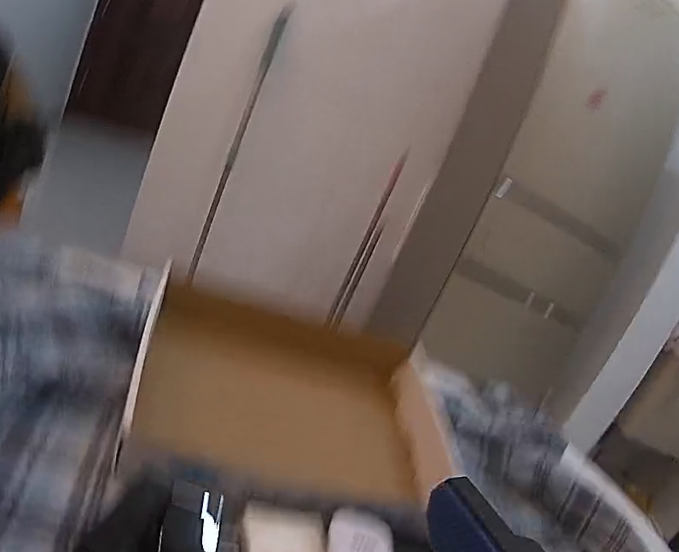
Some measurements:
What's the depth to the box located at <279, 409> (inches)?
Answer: about 15.7 in
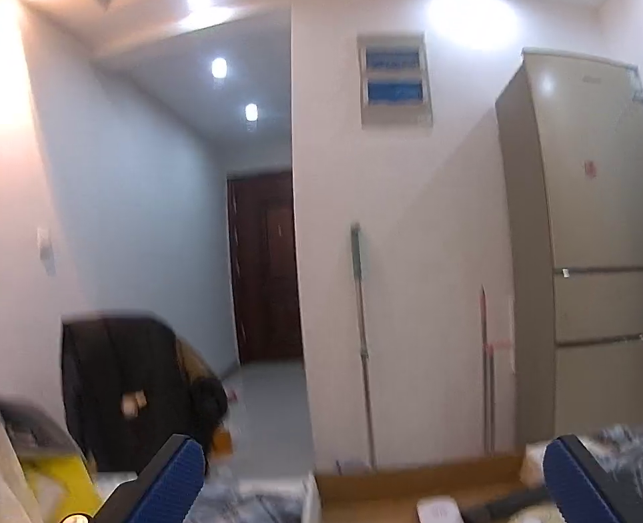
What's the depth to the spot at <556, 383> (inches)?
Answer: about 46.7 in
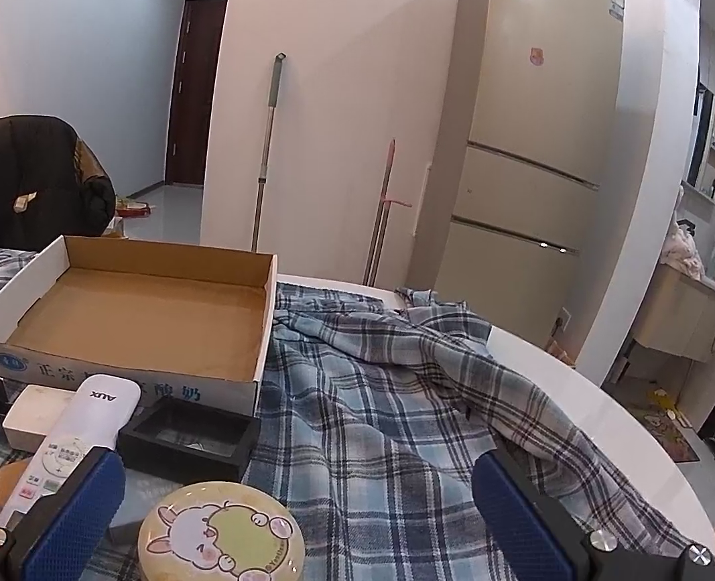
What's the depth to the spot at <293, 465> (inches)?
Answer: about 9.3 in
